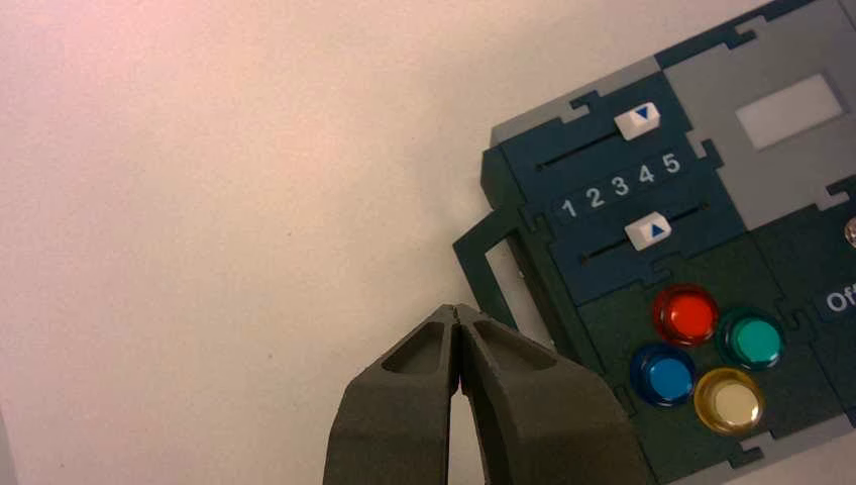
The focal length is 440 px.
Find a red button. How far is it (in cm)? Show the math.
Position in the image: (691, 315)
Endpoints: (685, 283), (685, 346)
Size in pixels = 346 - 283 = 63 px
Physical size: about 3.2 cm
Depth = focal length * physical size / size in pixels = 440 * 3.2 / 63 = 22.3 cm
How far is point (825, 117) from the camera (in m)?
0.231
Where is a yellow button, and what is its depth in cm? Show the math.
Position in the image: (732, 401)
Endpoints: (728, 367), (728, 435)
Size in pixels = 435 - 367 = 68 px
Physical size: about 3.4 cm
Depth = focal length * physical size / size in pixels = 440 * 3.4 / 68 = 22.0 cm
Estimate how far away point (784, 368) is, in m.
0.220
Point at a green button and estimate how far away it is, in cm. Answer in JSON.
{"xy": [755, 342], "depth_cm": 21.5}
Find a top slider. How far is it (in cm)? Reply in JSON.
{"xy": [637, 121], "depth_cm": 22.4}
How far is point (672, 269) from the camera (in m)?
0.230
